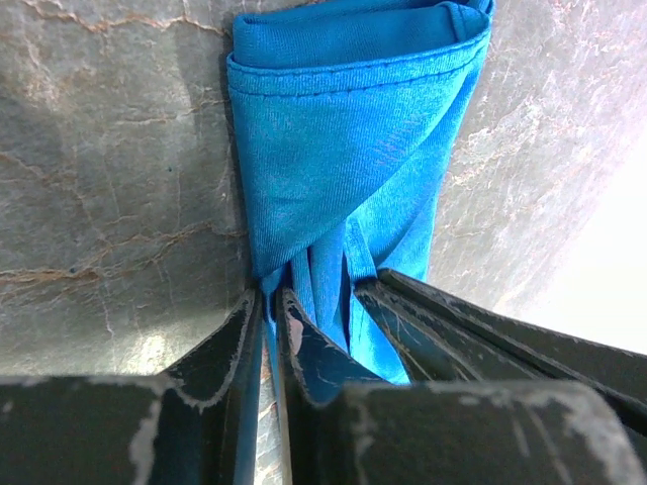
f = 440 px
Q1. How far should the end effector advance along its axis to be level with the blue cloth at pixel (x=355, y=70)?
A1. 0.014 meters

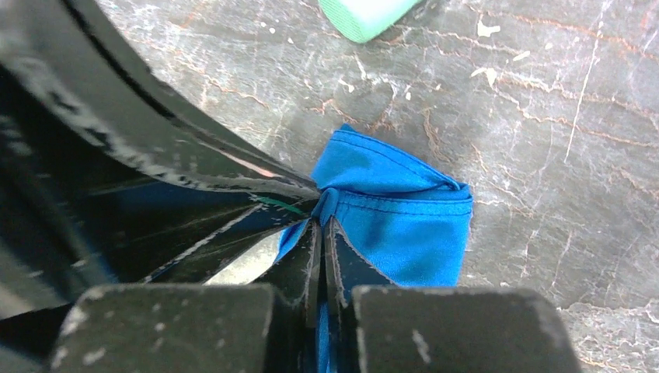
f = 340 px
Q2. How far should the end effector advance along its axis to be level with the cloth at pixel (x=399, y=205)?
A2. 0.012 meters

